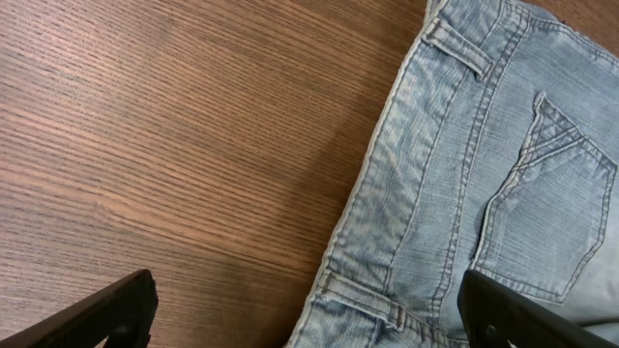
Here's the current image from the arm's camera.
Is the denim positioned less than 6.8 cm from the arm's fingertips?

no

